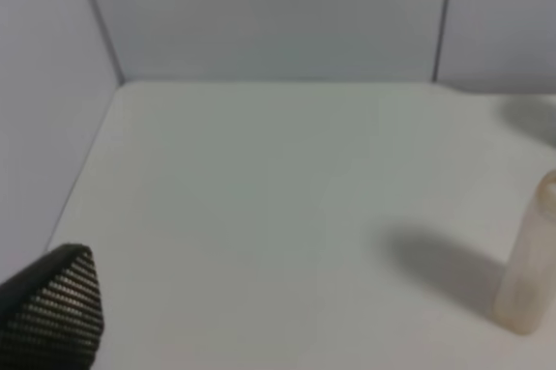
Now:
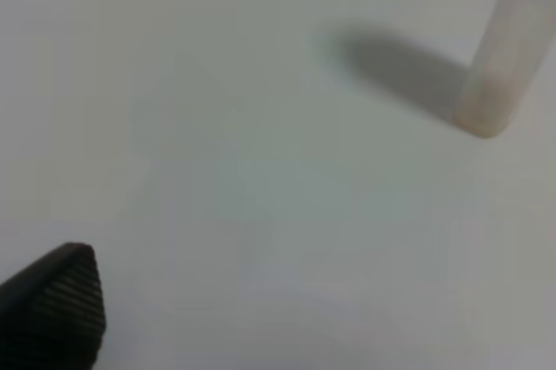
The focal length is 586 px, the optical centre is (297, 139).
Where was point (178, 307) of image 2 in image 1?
out of view
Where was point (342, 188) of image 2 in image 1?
out of view
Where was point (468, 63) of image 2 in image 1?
[505, 262]
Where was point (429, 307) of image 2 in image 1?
out of view
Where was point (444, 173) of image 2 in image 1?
out of view
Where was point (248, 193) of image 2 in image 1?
out of view
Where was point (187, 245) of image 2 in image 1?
out of view
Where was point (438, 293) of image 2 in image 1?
out of view
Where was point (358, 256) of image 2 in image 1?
out of view
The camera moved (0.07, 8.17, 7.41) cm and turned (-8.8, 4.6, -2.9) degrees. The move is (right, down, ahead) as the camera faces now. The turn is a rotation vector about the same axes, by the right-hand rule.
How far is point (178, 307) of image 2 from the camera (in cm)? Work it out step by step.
In image 1: out of view, so can't triangulate
Depth ≈ 32.3 cm
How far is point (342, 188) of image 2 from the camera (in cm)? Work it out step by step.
In image 1: out of view, so can't triangulate
Depth ≈ 36.3 cm
